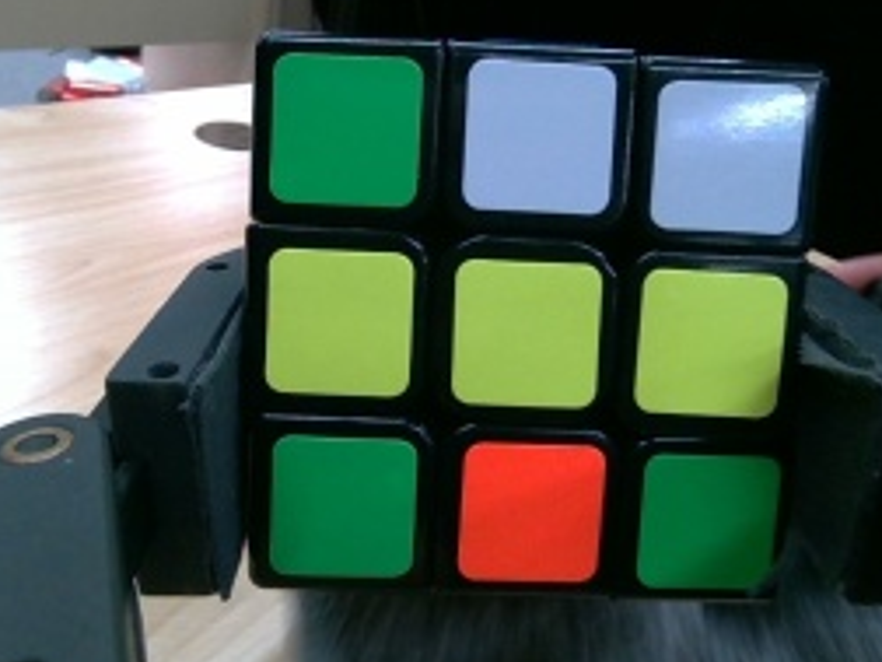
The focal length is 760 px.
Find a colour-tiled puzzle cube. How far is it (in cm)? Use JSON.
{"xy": [530, 229], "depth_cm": 8.3}
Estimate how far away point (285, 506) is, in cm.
8.7
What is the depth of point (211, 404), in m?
0.076
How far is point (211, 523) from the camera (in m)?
0.076
